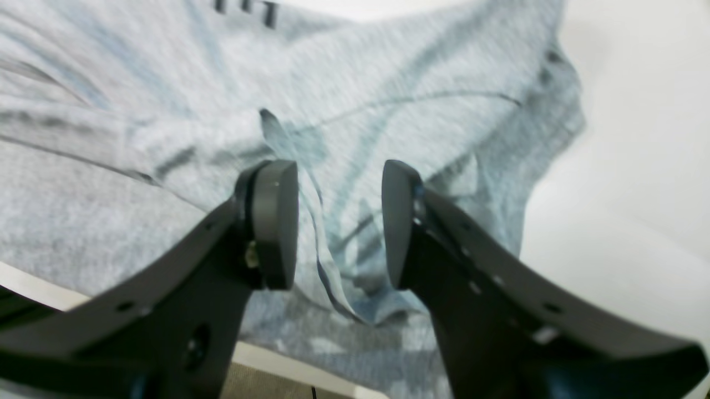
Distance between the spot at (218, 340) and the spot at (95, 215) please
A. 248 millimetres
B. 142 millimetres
B
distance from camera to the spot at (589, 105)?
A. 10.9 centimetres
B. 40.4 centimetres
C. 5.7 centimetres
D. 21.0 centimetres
D
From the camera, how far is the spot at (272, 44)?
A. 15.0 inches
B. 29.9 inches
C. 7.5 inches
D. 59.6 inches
C
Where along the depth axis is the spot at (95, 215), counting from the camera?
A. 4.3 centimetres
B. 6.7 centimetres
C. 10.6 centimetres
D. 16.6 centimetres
D
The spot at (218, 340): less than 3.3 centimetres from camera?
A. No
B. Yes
A
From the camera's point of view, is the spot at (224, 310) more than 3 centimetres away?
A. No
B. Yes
B
